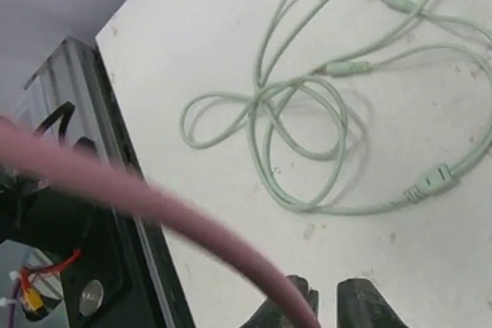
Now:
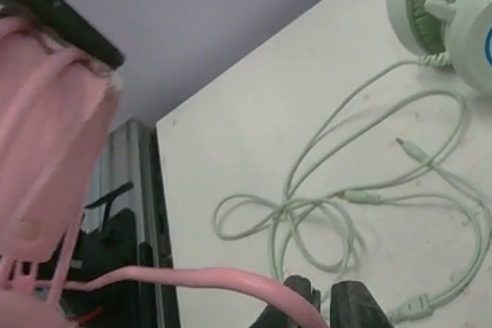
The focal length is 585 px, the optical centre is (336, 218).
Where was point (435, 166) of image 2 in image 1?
[426, 15]
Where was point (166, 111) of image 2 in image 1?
[104, 22]
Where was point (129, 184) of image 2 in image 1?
[78, 105]
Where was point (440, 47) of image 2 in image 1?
out of view
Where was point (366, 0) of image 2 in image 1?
out of view
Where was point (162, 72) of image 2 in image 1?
out of view
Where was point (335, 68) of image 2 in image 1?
out of view
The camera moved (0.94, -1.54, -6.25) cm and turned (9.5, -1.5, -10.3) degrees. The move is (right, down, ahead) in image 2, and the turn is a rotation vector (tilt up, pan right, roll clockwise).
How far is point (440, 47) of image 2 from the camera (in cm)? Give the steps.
In image 1: out of view, so can't triangulate
Depth ≈ 48.6 cm
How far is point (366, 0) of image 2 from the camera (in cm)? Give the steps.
In image 1: out of view, so can't triangulate
Depth ≈ 66.5 cm
